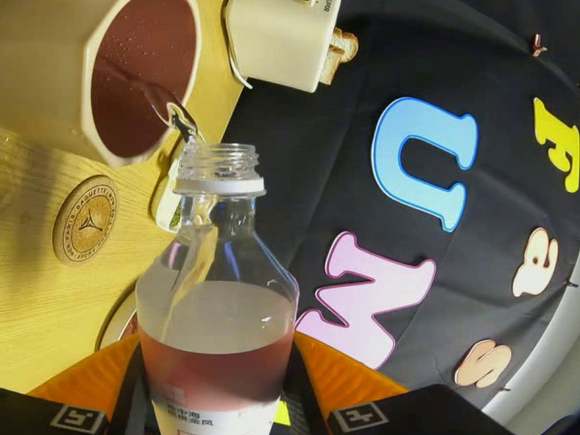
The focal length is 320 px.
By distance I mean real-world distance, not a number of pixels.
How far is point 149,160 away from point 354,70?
61.5cm

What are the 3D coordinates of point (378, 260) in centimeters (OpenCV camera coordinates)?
(20.4, 11.1, 70.5)

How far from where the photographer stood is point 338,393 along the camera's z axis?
0.091m

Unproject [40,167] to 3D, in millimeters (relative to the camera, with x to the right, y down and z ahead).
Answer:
(-159, -36, 156)

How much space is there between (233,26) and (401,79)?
529mm

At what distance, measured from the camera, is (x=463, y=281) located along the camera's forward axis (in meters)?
0.743

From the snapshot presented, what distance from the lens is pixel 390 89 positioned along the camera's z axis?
71.4cm

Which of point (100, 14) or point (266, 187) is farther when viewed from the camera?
point (266, 187)

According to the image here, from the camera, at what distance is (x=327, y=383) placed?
98mm

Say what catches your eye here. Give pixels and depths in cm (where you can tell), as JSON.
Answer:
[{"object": "cream toaster", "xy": [278, 32], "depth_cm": 35.4}, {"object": "clear plastic bottle", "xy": [216, 325]}, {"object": "round wooden coaster", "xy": [84, 219], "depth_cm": 21.6}]

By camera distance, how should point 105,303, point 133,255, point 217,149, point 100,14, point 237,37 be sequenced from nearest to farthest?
point 100,14 → point 217,149 → point 105,303 → point 133,255 → point 237,37

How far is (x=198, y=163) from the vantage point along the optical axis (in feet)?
0.315

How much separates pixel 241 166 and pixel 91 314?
0.295 metres

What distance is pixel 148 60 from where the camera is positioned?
0.117 m

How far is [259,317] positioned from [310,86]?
0.487 meters

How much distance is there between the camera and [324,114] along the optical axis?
690 mm

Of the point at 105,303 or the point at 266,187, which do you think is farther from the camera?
the point at 266,187

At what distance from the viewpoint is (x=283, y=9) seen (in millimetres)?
326
